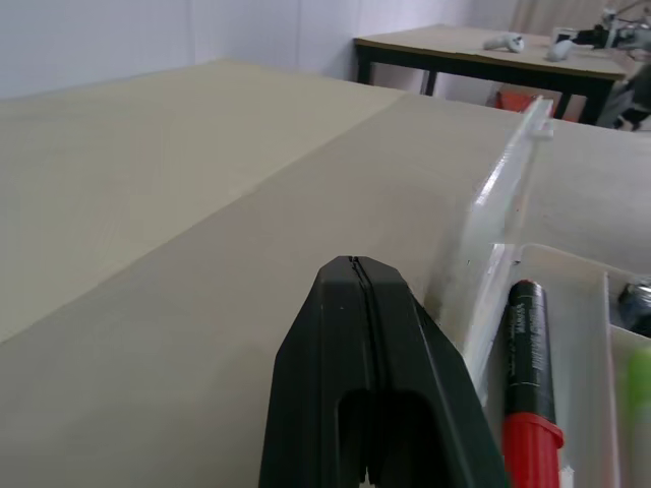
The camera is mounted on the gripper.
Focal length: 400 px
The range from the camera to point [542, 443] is 5.7 inches.
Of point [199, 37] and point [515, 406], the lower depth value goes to point [515, 406].
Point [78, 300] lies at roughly 8.4 inches from the camera.
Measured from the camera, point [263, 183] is 13.8 inches away.
